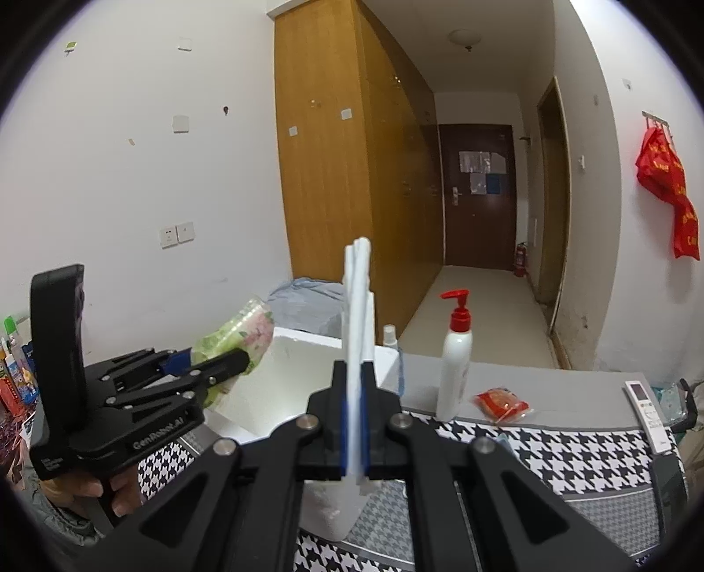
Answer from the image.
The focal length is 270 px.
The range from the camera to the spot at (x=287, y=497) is 1.8 in.
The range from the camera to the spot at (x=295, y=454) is 2.5 in.
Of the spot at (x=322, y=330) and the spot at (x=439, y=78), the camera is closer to the spot at (x=322, y=330).
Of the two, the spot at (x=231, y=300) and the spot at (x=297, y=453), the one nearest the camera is the spot at (x=297, y=453).
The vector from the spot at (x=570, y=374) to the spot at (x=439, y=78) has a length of 137.6 in.
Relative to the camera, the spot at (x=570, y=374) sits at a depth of 15.1 in.
